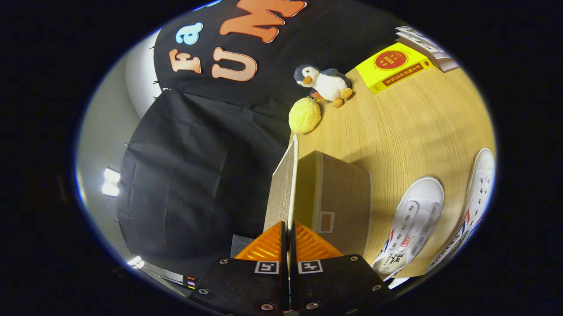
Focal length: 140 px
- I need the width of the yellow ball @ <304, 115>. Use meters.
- 0.135 meters
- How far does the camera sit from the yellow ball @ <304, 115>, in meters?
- 0.535 meters
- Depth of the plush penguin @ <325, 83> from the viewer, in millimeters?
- 419 millimeters
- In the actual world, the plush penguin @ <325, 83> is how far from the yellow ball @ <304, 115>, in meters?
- 0.169 meters
